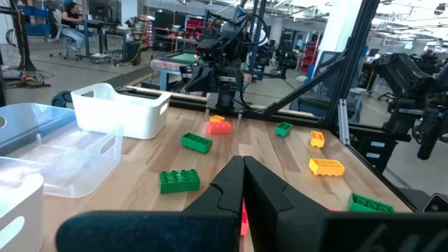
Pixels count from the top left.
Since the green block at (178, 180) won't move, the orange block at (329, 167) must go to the left in the image to meet it.
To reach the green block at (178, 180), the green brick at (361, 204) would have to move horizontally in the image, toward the left.
